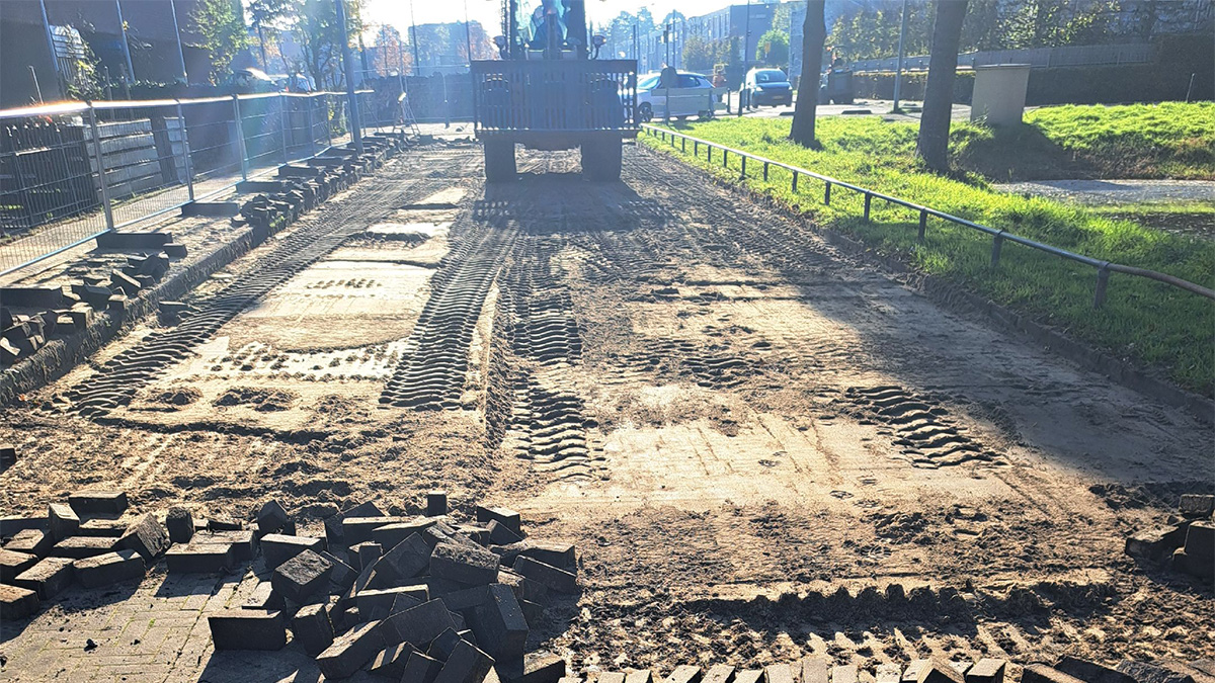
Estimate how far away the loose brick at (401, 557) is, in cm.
388.1
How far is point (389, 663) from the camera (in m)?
3.39
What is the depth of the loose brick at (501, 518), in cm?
437.9
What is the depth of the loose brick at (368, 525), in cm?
425.4
